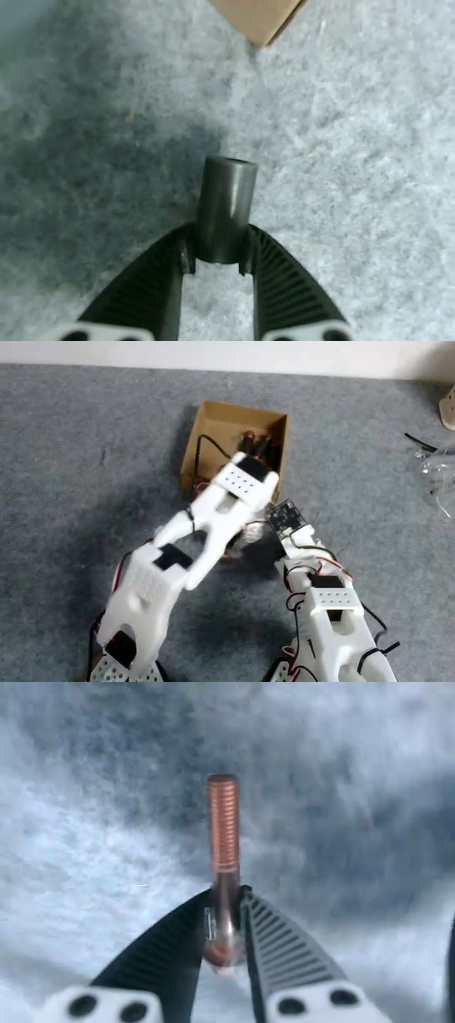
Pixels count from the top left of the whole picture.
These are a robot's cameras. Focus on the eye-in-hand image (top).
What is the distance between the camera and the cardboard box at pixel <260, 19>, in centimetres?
13.1 centimetres
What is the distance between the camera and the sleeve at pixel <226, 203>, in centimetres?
11.1 centimetres
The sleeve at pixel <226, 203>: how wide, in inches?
0.7 inches
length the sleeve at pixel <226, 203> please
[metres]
0.037 metres
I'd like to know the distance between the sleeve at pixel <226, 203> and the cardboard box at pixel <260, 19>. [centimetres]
7.7 centimetres
